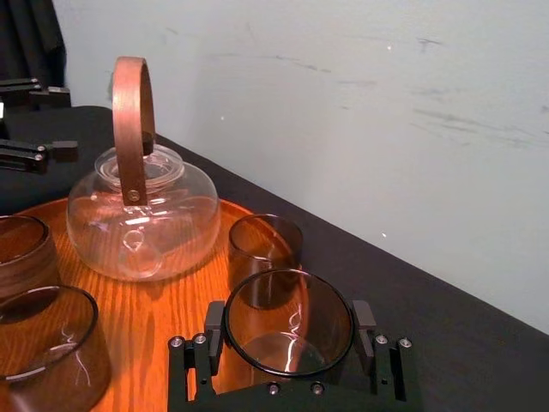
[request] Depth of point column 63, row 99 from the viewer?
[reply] approximately 0.340 metres
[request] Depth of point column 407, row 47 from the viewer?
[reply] approximately 0.322 metres
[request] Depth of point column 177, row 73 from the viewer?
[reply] approximately 0.570 metres
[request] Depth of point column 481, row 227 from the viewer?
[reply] approximately 0.331 metres
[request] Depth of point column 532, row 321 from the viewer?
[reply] approximately 0.327 metres
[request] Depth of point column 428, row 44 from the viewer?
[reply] approximately 0.310 metres
